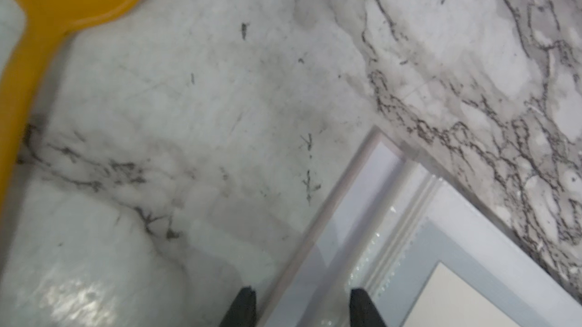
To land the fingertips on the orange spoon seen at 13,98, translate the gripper 6.5 centimetres to the left, 6.3 centimetres up and 0.3 centimetres forward.
